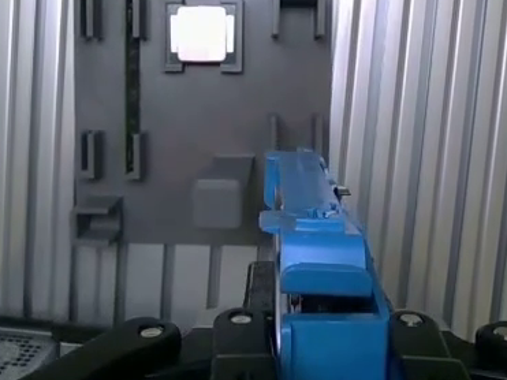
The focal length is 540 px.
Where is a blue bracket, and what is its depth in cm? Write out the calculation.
Location: (335, 312)
Edge pixels: (280, 295), (377, 282)
Apparent span = √((377 - 280)² + (295 - 282)²) = 98 px
Physical span ≈ 2.2 cm
Depth = focal length × physical span / apparent span = 540 × 2.2 / 98 = 12.1 cm
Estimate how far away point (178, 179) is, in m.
0.435
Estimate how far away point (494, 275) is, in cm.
44.4
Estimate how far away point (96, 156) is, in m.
0.422
